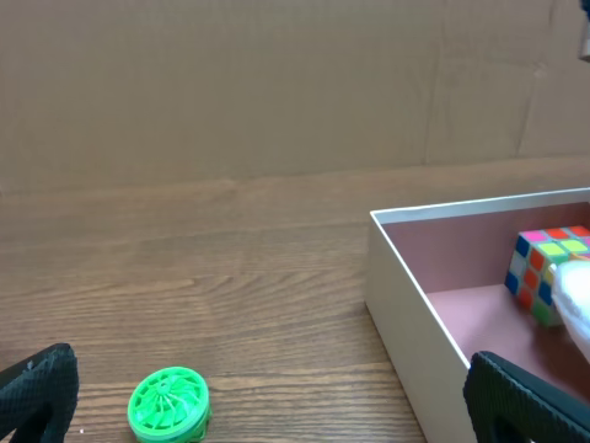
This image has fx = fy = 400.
> With 30 centimetres more along my pointing direction, would I still be short of the puzzle cube @ (x=547, y=246)? Answer yes or no.
No.
> sideways move needed to align with the puzzle cube @ (x=547, y=246)? In centimetres, please. A rough figure will do.
21 centimetres to the right.
